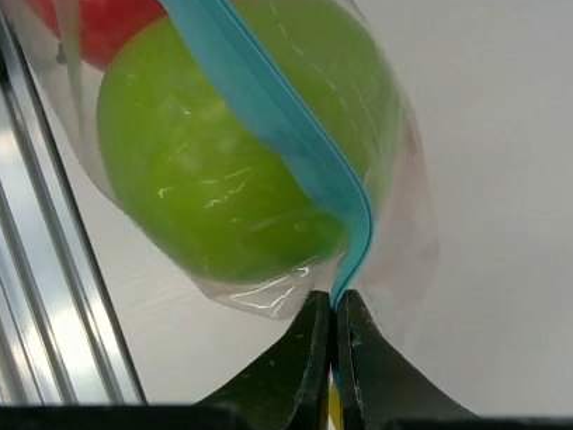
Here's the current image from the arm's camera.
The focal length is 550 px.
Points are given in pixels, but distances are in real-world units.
* **the spot at pixel x=499, y=128 / the spot at pixel x=25, y=42 distance:** 14.4 inches
* **measured depth of the spot at pixel x=177, y=273:** 16.1 inches
* **dist the spot at pixel x=0, y=340 to the spot at pixel x=465, y=215:** 13.6 inches
* **the spot at pixel x=466, y=232 distance from lens:** 16.0 inches
